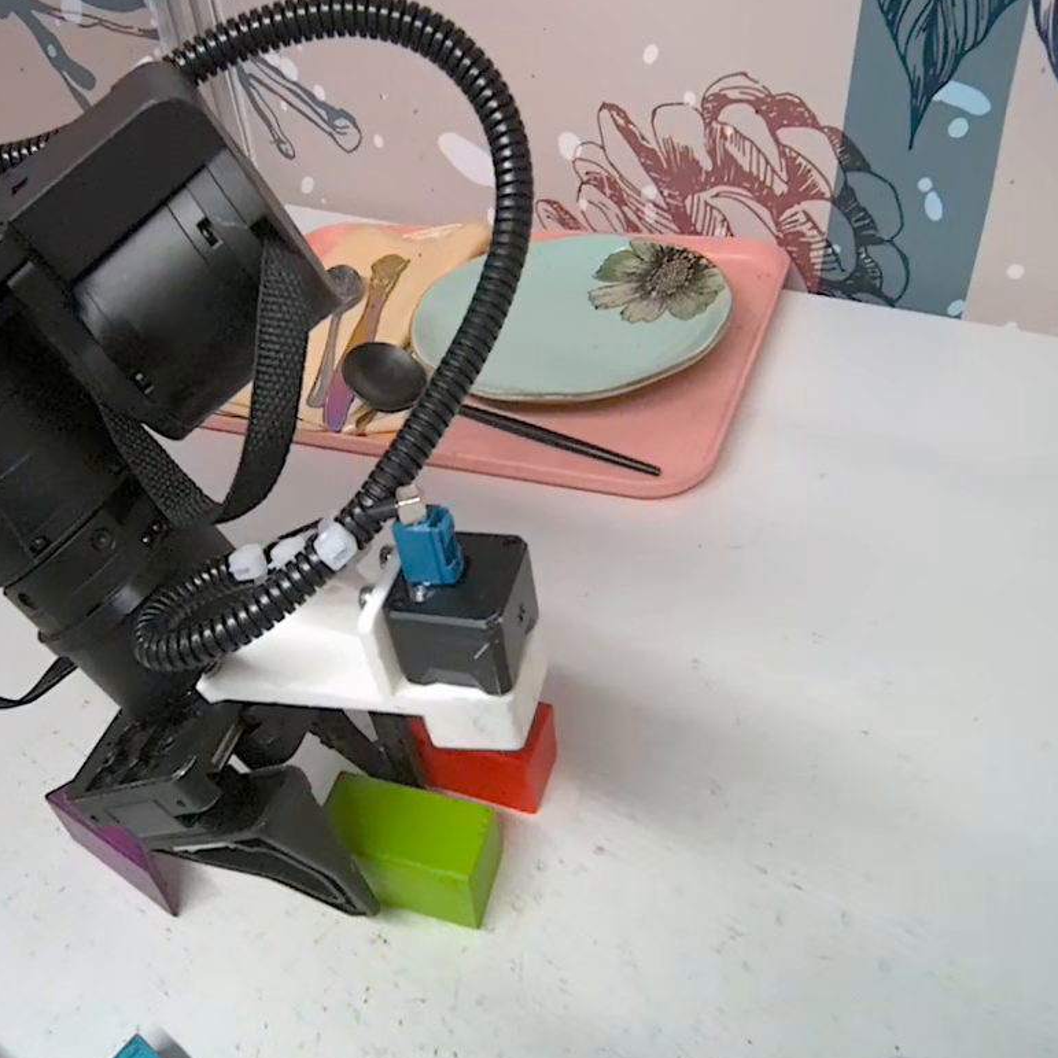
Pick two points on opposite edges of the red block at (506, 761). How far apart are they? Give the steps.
Real size ~ 5.2 cm
Edge pixels: (422, 771), (556, 756)
Size in pixels = sqrt((556 - 422)**2 + (771 - 756)**2) = 135 px
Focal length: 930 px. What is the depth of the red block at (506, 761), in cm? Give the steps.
Distance from the camera = focal length * real size / size in pixels = 930 * 5.2 / 135 = 35.8 cm
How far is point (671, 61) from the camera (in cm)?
60.0
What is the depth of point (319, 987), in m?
0.316
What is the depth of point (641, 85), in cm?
62.1
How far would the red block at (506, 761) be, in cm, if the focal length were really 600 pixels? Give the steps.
Distance from the camera = focal length * real size / size in pixels = 600 * 5.2 / 135 = 23.1 cm
